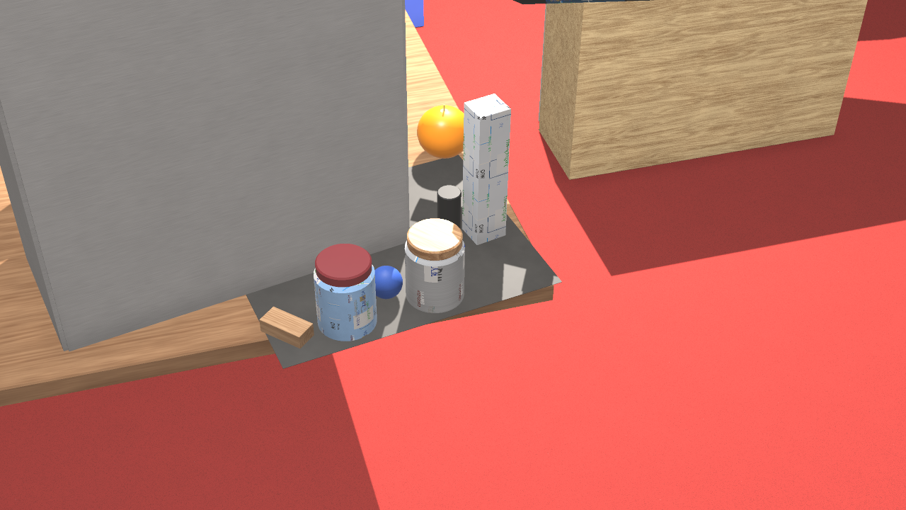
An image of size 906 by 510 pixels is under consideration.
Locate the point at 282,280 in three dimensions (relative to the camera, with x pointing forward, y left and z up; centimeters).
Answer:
(157.3, 22.3, -3.3)

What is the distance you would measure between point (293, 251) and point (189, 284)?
139 mm

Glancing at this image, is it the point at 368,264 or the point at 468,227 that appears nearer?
the point at 368,264

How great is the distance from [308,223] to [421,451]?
743mm

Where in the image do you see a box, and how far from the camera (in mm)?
(485, 168), 1561 mm

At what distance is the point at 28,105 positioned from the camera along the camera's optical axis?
1262 mm

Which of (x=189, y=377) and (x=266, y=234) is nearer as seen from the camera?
(x=266, y=234)

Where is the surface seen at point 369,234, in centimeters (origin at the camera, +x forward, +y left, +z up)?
(160.1, 11.0, 2.7)

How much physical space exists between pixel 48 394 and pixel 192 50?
1.512 ft

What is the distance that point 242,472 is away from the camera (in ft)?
6.942

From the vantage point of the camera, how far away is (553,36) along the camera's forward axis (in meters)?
2.723

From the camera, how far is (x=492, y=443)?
2173 millimetres

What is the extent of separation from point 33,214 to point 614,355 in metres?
1.297

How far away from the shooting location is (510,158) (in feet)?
9.380

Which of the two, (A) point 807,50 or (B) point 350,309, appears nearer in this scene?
(B) point 350,309

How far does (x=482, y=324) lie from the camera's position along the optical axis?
2.415 meters

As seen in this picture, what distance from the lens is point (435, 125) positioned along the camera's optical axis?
1.747 meters

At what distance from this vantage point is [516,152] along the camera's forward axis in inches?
113.28
